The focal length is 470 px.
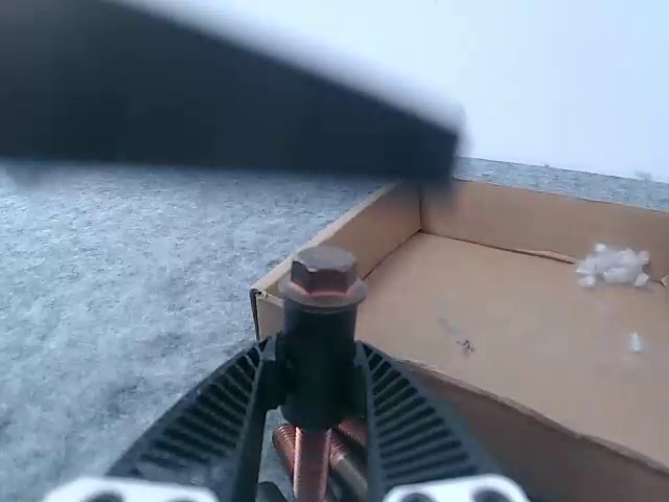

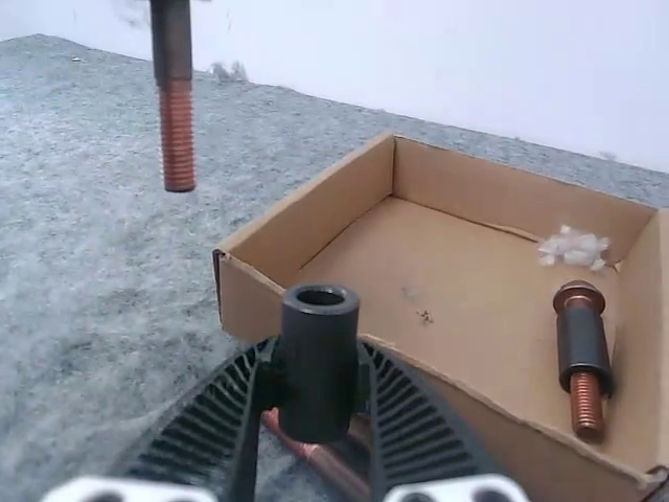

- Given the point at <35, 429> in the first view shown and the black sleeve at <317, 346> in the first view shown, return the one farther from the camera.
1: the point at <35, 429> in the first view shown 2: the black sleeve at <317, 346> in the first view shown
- 1
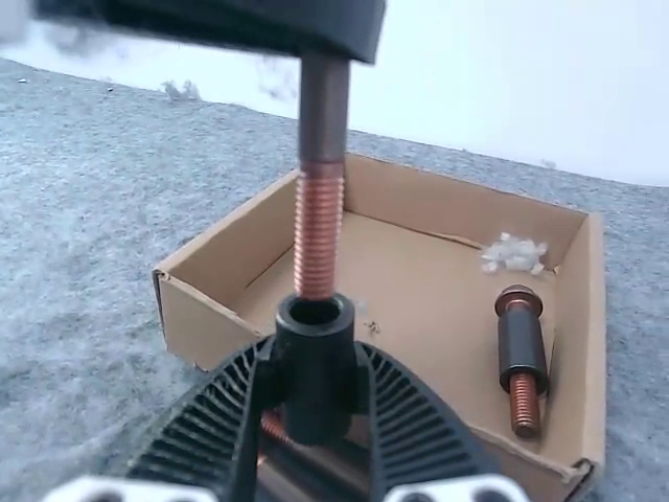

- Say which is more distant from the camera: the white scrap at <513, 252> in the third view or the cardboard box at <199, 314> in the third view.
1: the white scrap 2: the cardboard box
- 1
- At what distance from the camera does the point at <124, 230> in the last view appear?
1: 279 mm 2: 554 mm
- 1
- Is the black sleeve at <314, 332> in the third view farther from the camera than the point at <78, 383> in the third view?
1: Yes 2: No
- 2
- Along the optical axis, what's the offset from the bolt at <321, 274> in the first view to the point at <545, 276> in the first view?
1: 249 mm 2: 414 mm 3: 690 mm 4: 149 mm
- 4
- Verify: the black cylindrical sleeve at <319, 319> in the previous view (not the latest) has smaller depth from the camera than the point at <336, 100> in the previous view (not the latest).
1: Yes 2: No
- 1
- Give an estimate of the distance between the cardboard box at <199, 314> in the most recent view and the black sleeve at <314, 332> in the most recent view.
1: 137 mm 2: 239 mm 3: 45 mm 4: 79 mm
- 4
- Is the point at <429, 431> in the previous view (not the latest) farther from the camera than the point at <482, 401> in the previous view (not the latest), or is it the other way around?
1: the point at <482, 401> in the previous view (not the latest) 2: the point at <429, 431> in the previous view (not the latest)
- 1
